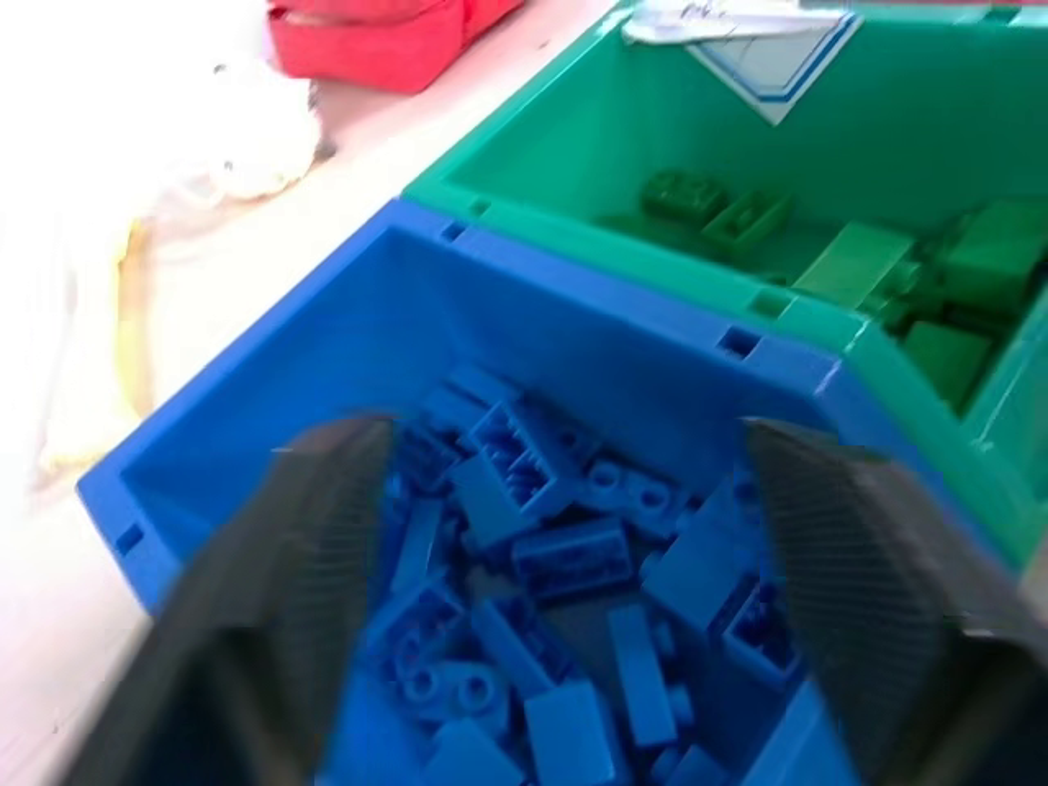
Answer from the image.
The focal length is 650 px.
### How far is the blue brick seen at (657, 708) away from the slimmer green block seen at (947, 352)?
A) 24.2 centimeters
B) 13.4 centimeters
B)

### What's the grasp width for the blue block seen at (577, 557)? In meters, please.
0.019 meters

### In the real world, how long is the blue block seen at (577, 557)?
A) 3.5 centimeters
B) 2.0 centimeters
A)

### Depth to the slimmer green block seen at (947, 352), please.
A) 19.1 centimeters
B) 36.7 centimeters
A)

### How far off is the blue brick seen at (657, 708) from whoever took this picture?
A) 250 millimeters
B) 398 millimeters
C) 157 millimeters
C)

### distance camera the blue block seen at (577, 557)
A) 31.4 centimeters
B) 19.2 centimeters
B)

